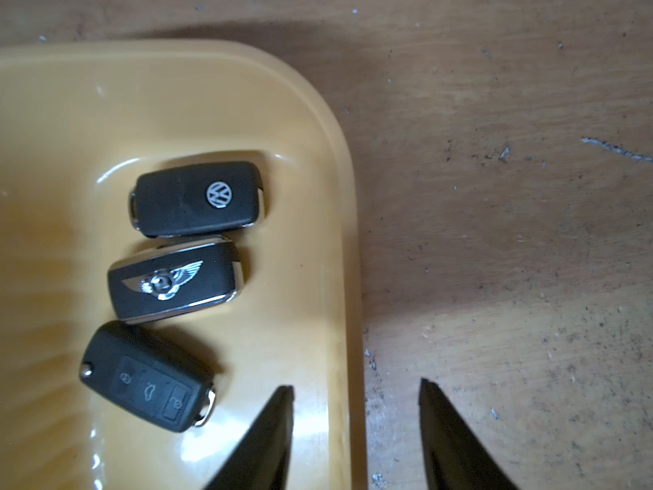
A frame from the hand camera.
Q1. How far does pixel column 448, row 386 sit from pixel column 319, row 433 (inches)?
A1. 3.0 in.

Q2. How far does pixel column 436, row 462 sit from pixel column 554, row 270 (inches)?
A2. 5.3 in.

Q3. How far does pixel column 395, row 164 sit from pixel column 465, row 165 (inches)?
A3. 1.6 in.

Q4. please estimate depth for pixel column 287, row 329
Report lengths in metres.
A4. 0.155 m.

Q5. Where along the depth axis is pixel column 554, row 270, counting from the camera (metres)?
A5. 0.148 m.

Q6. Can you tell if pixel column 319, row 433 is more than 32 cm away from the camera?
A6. No.

